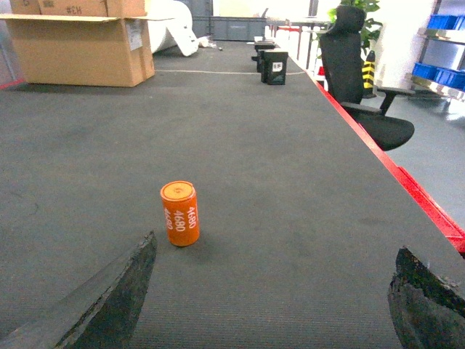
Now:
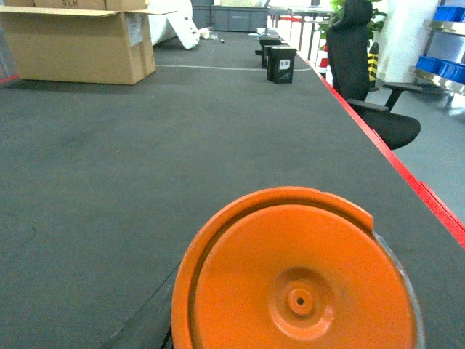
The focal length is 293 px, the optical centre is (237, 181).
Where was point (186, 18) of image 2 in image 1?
[185, 27]
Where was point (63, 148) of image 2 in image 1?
[65, 140]
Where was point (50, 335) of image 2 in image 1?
[50, 286]
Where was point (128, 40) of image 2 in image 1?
[128, 44]
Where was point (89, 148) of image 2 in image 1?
[89, 140]
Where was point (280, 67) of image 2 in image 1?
[273, 70]
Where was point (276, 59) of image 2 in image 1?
[269, 62]
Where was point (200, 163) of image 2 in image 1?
[192, 152]
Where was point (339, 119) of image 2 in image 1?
[327, 115]
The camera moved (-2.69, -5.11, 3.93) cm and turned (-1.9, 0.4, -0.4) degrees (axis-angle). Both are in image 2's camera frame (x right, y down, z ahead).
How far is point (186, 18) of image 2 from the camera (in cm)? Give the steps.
Same point in image 1: (185, 27)
Lens distortion: small
Corrected for the turn = (185, 27) rotated by (1.9, -0.4, 0.4) degrees = (183, 14)
Shift in y = 14 − 18 = -4 px, too small to triangulate
Estimated depth ≈ 187.3 cm
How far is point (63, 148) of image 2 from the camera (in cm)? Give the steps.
Same point in image 1: (65, 140)
Lens distortion: small
Corrected for the turn = (65, 140) rotated by (1.9, -0.4, 0.4) degrees = (62, 129)
Shift in y = 129 − 148 = -19 px
Pixels from centre = 129 − 181 = -52 px
Depth = (focal length × move down − pixels from centre × move ahead) ÷ shift = (293 × (-5.11) − (-52) × 3.93) ÷ (-19) = (-1497.23 − (-204.36)) ÷ (-19) = -1292.87 ÷ (-19) = 68.0 cm
